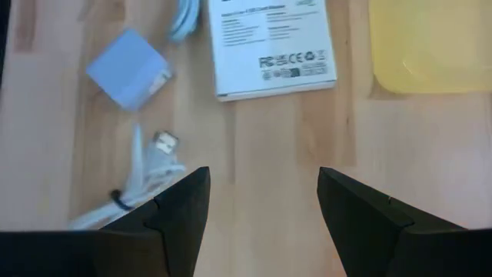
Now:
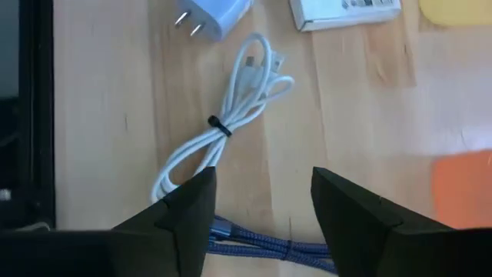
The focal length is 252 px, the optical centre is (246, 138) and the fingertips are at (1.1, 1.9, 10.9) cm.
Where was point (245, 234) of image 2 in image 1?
out of view
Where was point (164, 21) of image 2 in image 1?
[90, 91]
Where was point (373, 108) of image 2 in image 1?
[296, 188]
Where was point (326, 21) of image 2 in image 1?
[242, 94]
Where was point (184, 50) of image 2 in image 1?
[104, 120]
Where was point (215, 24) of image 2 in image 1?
[117, 103]
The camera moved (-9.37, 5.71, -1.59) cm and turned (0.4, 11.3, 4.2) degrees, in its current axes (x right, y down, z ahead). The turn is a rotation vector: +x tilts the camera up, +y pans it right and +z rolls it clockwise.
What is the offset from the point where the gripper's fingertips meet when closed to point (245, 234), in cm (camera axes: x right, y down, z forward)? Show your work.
Same point in image 1: out of view, so can't triangulate
Depth ≈ 15.1 cm
Right of the camera = (x − centre x) × depth / focal length = (245 − 246) × 15.1 / 252 = -0.1 cm
Down from the camera = (y − centre y) × depth / focal length = (234 − 138) × 15.1 / 252 = 5.8 cm
From the fingertips = (right, down, depth) − fingertips = (-0.1, 5.8, 15.1) − (1.1, 1.9, 10.9) = (-1.2, 3.9, 4.2) cm
Is that point where the fingertips would close? no
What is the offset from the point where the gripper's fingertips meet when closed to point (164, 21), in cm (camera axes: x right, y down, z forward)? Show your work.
Same point in image 1: (90, 91)
Lens distortion: small
With the camera's turn undone = (90, 91) rotated by (-0.4, -11.3, -4.2) degrees = (7, 101)
Disparity in x = 7 − 164 = -157 px
Pixels from centre = 7 − 246 = -239 px
Depth = (focal length × move right − pixels from centre × move ahead) / disparity = (252 × (-9.37) − (-239) × (-1.59)) / (-157) = (-2361.24 − 380.01) / (-157) = -2741.25 / (-157) = 17.5 cm
Right of the camera = (x − centre x) × depth / focal length = (164 − 246) × 17.5 / 252 = -5.7 cm
Down from the camera = (y − centre y) × depth / focal length = (21 − 138) × 17.5 / 252 = -8.1 cm
From the fingertips = (right, down, depth) − fingertips = (-5.7, -8.1, 17.5) − (1.1, 1.9, 10.9) = (-6.8, -10.0, 6.6) cm
Is that point where the fingertips would close? no
